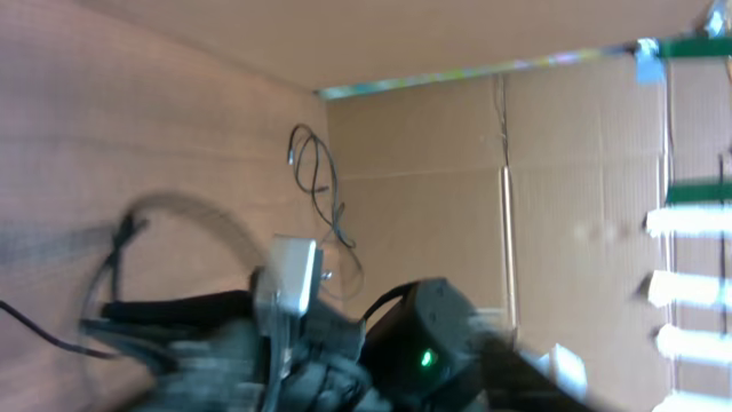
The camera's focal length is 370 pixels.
Query: How much further away from here is the spot at pixel [607, 55] than the spot at pixel [232, 181] in centimeters? A rough figure will do. Reply in plain English.
Result: It's 12 centimeters deeper.
Query: Say whether the spot at pixel [571, 65] sits closer to the lens than the spot at pixel [193, 387] does.
Result: No
Query: Find the depth of the spot at pixel [655, 386]. Use centimeters. A rough figure will do. Reply in plain English.
Result: It's roughly 78 centimeters from the lens.
Query: how about the spot at pixel [670, 387], is it farther than 200 centimeters from the camera
Result: No
Query: What's the depth to the spot at pixel [500, 166] in centimeters? A rough figure will do. Reply in plain English.
Result: Somewhere near 86 centimeters.
Query: How far is the spot at pixel [655, 386] from the spot at pixel [232, 181] in centimeters? A rough figure will do. Reply in plain English.
Result: Somewhere around 96 centimeters.
